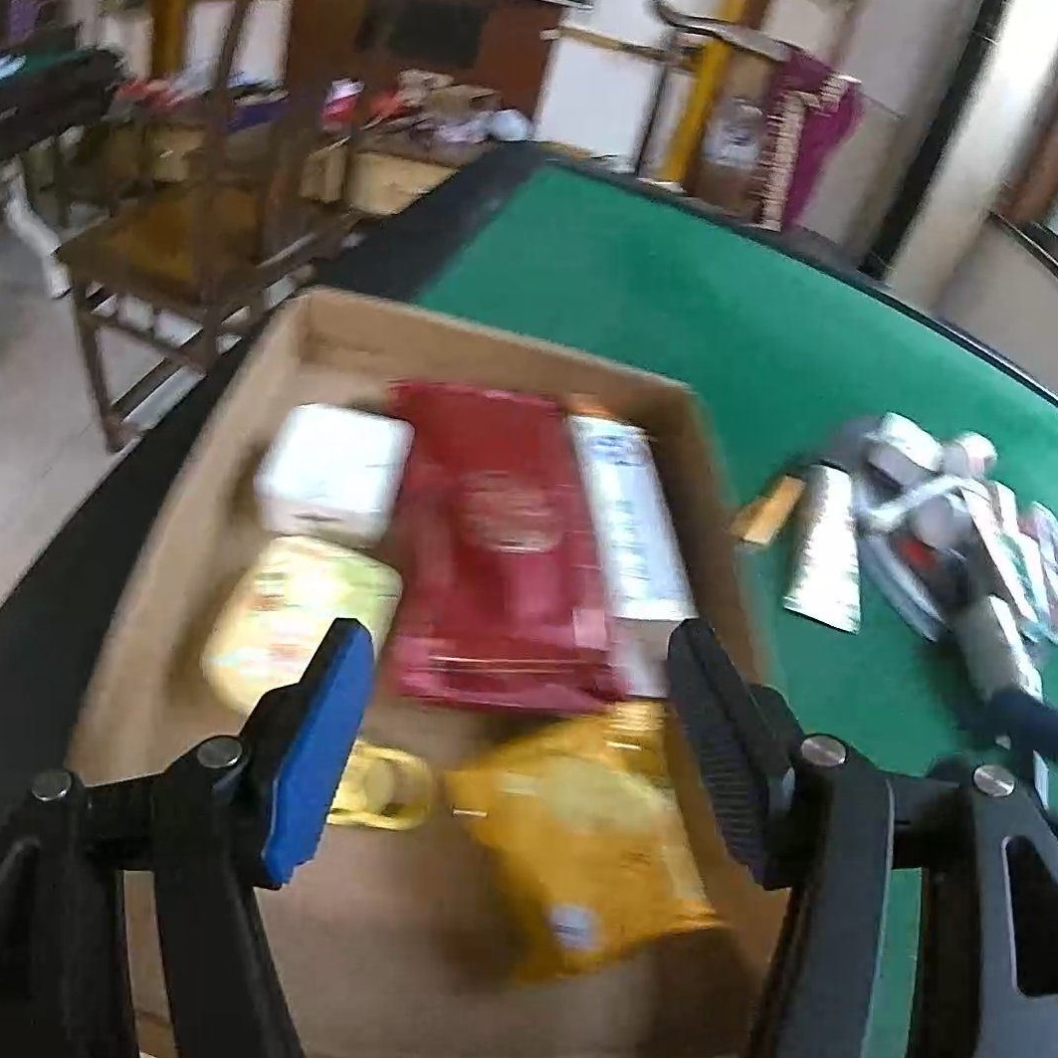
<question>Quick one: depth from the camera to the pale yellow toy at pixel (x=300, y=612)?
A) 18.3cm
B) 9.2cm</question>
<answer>A) 18.3cm</answer>
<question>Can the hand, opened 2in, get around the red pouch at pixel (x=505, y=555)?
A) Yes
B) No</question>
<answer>B) No</answer>
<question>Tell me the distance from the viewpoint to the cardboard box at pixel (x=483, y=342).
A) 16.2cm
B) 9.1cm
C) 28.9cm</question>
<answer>C) 28.9cm</answer>
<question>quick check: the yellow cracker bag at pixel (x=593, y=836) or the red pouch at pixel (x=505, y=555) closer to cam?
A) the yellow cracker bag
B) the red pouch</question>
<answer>A) the yellow cracker bag</answer>
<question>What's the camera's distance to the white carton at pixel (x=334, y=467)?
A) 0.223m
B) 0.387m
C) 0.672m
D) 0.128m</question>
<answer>A) 0.223m</answer>
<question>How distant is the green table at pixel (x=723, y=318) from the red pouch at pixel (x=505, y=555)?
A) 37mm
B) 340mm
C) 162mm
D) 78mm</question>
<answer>B) 340mm</answer>
